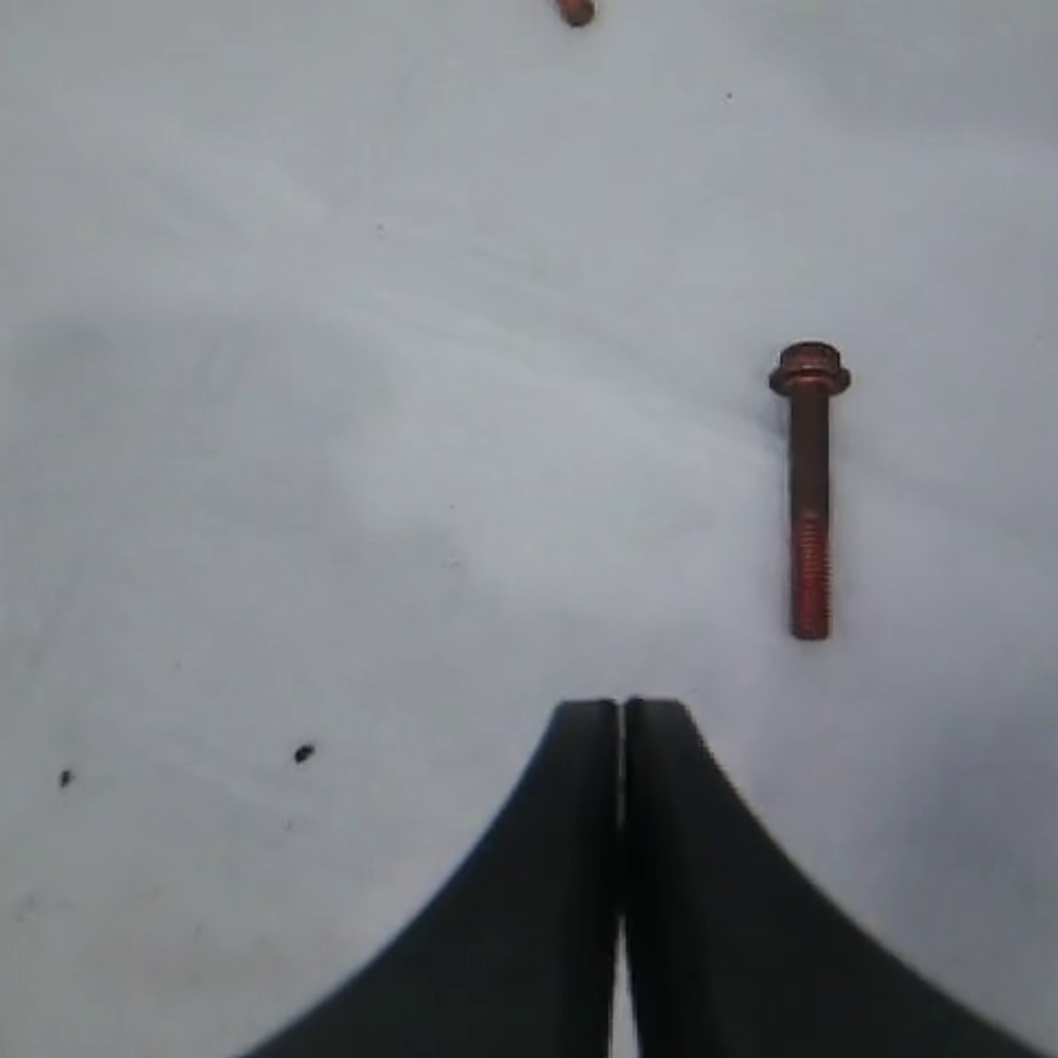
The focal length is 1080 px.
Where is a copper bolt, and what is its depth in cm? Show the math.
Pixel: (807, 497)
Edges: (810, 342), (810, 640)
Apparent size = 640 - 342 = 298 px
Physical size ~ 7.8 cm
Depth = focal length * physical size / apparent size = 1080 * 7.8 / 298 = 28.3 cm
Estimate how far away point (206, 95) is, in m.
0.320
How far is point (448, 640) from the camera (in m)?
0.265
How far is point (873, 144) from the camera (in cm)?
33.1
